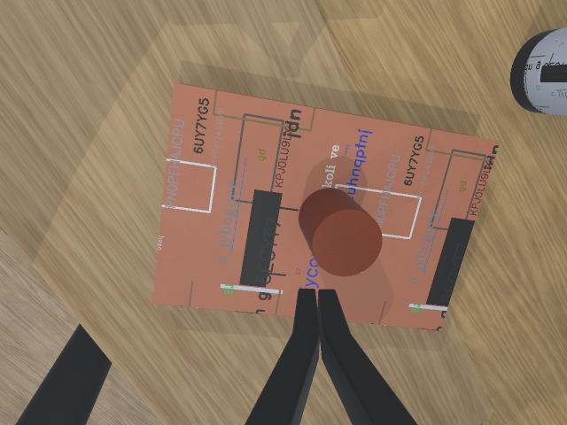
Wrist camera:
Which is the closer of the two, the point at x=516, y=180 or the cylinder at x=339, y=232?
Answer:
When the point at x=516, y=180 and the cylinder at x=339, y=232 are compared by distance to the camera, the closer is the cylinder at x=339, y=232.
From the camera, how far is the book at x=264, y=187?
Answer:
Relative to the camera, the book at x=264, y=187 sits at a depth of 26.9 cm.
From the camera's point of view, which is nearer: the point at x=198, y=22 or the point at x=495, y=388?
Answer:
Between the point at x=198, y=22 and the point at x=495, y=388, the one more in the foreground is the point at x=198, y=22.
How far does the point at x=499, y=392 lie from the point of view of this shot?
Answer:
Judging by eye, the point at x=499, y=392 is 38.9 cm from the camera.
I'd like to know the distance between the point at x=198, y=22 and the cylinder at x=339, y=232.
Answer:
The real-world distance between the point at x=198, y=22 and the cylinder at x=339, y=232 is approximately 16.1 cm.
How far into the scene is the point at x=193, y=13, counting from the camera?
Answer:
The point at x=193, y=13 appears at a camera distance of 26.3 cm.
